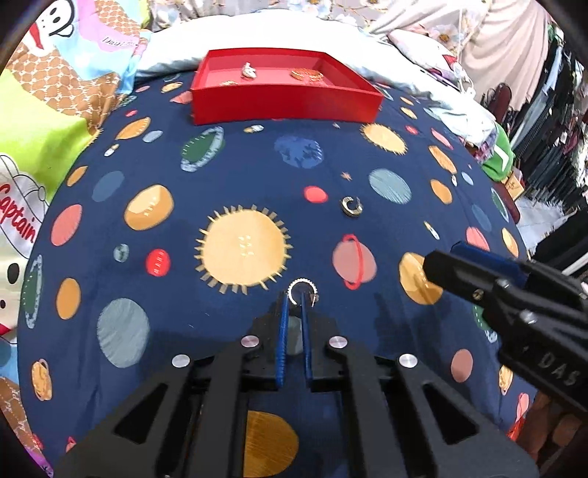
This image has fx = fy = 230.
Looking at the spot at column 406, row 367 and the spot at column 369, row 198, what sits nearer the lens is the spot at column 406, row 367.
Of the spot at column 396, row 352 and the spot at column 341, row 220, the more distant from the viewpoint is the spot at column 341, row 220.
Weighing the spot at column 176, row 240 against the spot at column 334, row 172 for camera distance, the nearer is the spot at column 176, row 240.
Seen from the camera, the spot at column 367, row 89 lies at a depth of 26.5cm.
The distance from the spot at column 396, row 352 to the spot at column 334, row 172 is 16.8cm.
